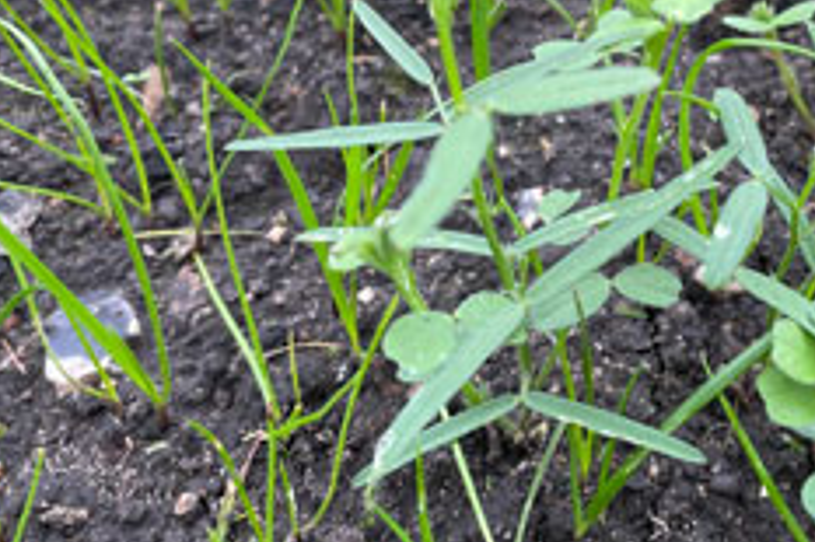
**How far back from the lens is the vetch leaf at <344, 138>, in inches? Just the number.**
13

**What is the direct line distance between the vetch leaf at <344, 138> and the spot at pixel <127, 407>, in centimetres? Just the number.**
8

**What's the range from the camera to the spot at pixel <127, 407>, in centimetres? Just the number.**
38

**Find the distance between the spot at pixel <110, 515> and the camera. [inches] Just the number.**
14

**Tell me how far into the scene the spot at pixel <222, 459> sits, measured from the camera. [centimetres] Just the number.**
37

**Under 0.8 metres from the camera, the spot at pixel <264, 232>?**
Yes

